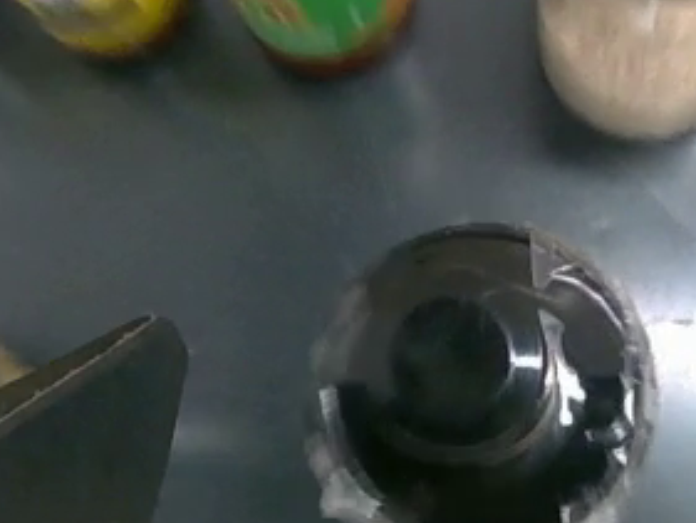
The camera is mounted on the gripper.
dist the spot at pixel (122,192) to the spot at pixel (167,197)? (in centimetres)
1.4 centimetres.

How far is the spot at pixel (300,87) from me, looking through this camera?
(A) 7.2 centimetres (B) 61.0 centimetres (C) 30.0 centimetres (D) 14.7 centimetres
(C) 30.0 centimetres

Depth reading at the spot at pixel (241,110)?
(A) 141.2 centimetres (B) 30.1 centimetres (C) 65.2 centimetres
(B) 30.1 centimetres

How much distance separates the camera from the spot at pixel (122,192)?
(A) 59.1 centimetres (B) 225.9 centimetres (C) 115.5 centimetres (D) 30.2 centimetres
(D) 30.2 centimetres

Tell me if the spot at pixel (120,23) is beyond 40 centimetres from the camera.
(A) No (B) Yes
(A) No

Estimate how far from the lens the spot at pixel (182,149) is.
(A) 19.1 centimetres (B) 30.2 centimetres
(B) 30.2 centimetres

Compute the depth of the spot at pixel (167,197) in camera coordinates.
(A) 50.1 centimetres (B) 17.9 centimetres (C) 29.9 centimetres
(C) 29.9 centimetres

